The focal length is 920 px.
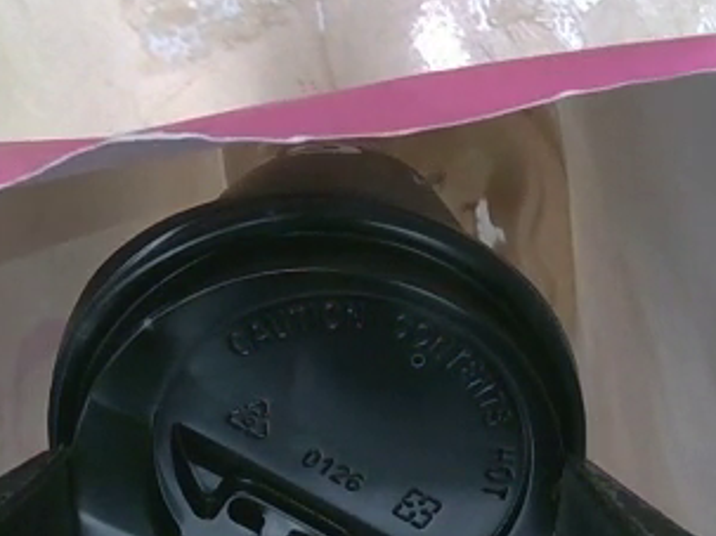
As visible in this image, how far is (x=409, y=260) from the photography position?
0.139 metres

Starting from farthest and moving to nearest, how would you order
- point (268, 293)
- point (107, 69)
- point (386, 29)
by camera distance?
point (107, 69)
point (386, 29)
point (268, 293)

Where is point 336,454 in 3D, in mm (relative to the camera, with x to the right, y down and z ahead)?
(-3, 29, 144)

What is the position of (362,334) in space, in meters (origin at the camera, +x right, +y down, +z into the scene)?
(0.001, 0.010, 0.138)

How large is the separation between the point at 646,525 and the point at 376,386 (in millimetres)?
47

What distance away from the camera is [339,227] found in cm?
13.9

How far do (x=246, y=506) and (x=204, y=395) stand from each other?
2.0 cm

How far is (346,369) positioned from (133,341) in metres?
0.032

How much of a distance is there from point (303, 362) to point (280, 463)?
18 mm

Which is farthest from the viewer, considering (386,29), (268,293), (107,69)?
(107,69)

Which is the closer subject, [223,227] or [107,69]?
[223,227]

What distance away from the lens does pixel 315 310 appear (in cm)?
13.7

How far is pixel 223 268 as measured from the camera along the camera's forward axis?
137mm

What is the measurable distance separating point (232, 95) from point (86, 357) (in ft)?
0.784

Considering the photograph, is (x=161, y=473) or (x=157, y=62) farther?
(x=157, y=62)

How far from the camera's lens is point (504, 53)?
336 mm

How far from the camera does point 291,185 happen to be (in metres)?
0.149

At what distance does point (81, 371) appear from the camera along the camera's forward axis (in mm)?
141

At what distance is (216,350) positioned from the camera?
0.454 ft

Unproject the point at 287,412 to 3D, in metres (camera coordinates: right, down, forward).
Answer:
(-0.011, 0.022, 0.142)

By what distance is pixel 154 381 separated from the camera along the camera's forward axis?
0.139 metres

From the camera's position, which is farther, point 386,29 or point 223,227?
point 386,29

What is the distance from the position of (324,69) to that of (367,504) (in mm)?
237
